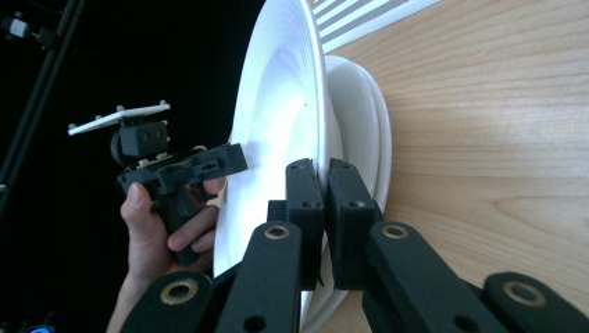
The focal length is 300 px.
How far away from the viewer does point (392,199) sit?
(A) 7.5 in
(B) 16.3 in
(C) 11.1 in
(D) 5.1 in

A

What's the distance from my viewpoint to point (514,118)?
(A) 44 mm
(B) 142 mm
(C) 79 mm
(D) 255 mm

B

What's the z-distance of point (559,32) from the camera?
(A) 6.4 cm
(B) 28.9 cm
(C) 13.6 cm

C

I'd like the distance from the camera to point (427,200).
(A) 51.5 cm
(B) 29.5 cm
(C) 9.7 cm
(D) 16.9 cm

D

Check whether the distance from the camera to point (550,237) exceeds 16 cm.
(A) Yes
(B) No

B

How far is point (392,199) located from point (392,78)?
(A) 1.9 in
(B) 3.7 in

B

